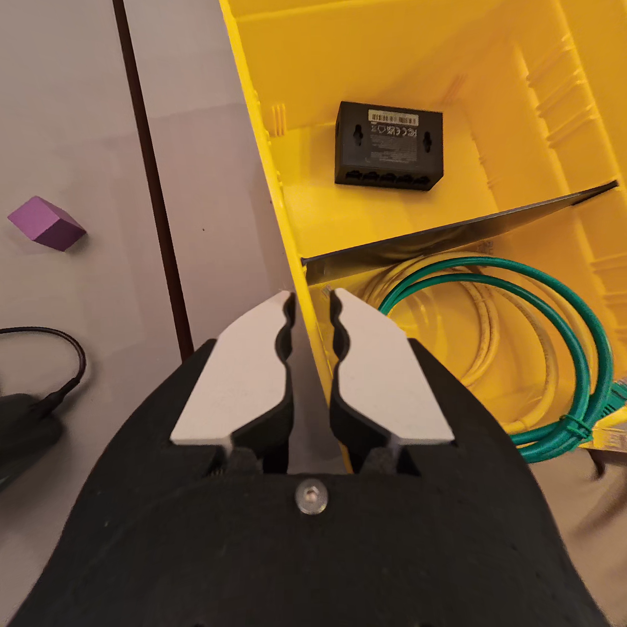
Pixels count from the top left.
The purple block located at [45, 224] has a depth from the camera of 188 millimeters.
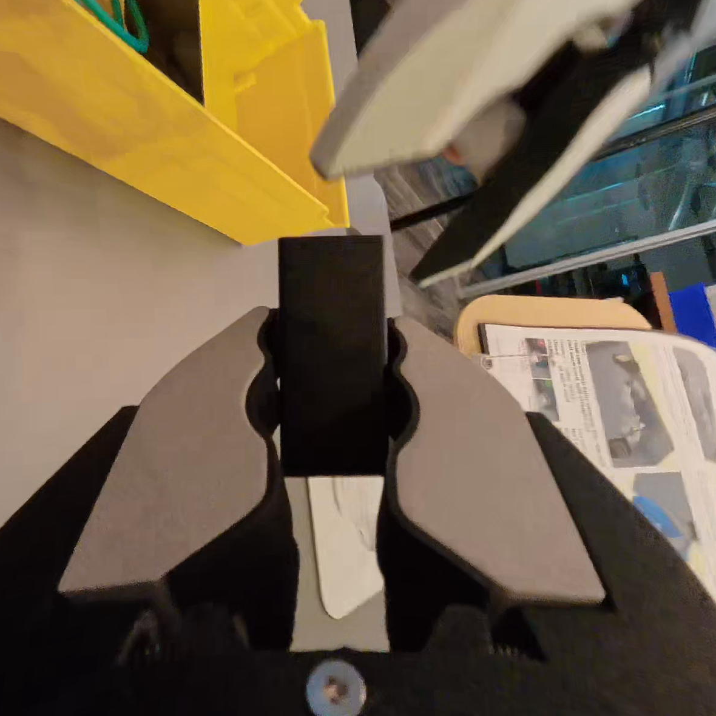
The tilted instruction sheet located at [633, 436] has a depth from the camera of 487 millimeters.
